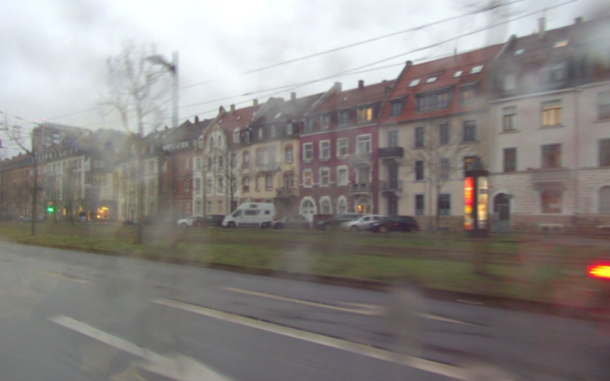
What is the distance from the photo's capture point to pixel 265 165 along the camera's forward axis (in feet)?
202

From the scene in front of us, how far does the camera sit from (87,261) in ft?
49.2

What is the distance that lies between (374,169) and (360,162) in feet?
5.57

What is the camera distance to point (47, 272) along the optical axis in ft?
40.6

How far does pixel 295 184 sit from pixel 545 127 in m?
29.6

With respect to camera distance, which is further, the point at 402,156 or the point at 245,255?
the point at 402,156

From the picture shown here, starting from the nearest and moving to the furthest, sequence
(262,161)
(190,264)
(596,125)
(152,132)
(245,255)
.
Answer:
(190,264), (245,255), (152,132), (596,125), (262,161)

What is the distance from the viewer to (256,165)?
62.6 m

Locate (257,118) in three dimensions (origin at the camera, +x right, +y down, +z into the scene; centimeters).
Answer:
(-687, -1021, 6803)

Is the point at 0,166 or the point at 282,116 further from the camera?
the point at 282,116

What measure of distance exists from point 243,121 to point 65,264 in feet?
193

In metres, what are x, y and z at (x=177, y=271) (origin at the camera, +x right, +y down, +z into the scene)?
(-3.25, 2.03, 11.88)

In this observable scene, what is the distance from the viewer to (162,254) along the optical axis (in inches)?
578

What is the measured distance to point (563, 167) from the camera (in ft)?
118

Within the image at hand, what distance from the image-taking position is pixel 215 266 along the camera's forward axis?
11713 mm

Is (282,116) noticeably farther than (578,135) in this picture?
Yes

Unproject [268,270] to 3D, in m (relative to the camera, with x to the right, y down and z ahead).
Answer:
(-0.83, 1.79, 10.55)

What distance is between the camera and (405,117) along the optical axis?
46.9m

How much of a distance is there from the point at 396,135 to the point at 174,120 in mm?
35512

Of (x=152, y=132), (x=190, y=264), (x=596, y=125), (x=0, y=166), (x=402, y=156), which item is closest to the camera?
(x=190, y=264)

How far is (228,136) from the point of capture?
228 feet

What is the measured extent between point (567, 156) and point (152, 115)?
32.3 meters

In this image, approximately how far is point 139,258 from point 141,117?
234 inches
